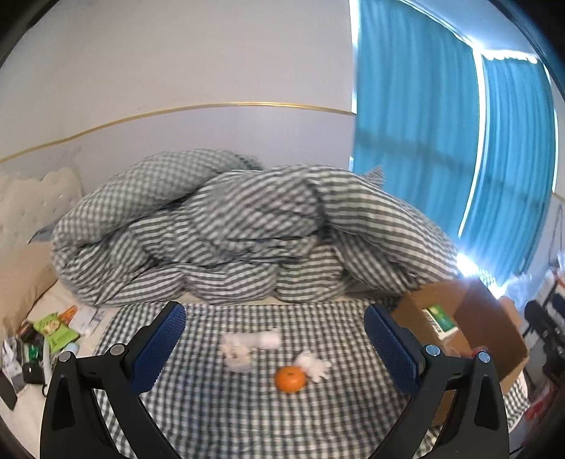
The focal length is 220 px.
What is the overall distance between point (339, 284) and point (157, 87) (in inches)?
56.78

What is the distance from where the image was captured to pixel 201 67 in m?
0.933

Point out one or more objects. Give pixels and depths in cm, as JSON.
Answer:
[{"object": "small crumpled white tissue", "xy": [313, 365], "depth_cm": 37.1}, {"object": "bunched checked duvet", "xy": [240, 230], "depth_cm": 47.6}, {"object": "checked bed sheet", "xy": [219, 403], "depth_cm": 30.9}]

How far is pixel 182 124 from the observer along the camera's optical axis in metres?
1.093

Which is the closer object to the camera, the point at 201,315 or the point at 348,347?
the point at 348,347

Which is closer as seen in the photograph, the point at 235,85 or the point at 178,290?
the point at 178,290

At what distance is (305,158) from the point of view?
50.17 inches

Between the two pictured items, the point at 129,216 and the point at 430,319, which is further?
the point at 129,216

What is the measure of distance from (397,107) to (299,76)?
753 millimetres

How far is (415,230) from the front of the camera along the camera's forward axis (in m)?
0.386

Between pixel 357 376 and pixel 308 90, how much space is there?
1380 mm

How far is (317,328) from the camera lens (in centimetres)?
49.0

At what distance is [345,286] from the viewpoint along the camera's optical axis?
21.77 inches

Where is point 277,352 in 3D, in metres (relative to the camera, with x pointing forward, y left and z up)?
(0.430, -0.007, -0.240)

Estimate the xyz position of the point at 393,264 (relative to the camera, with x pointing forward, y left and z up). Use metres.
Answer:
(0.427, -0.263, -0.050)

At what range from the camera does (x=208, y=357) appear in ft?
1.325

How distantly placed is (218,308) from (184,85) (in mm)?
1256

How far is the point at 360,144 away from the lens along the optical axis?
130.8 cm
